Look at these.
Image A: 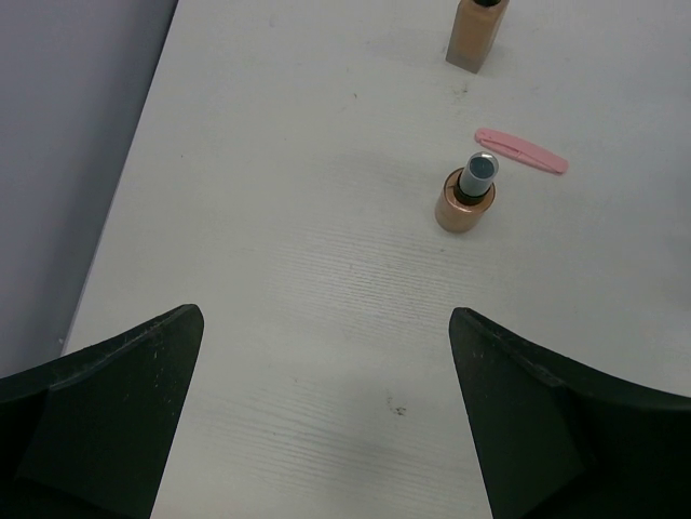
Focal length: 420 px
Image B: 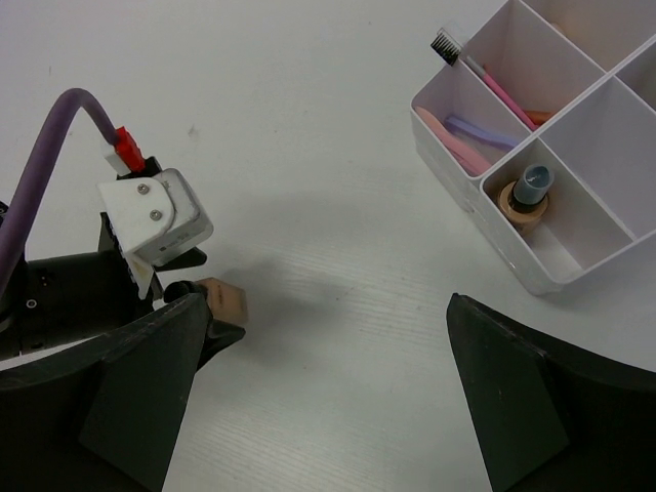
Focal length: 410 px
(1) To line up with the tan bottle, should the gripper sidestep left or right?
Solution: Right.
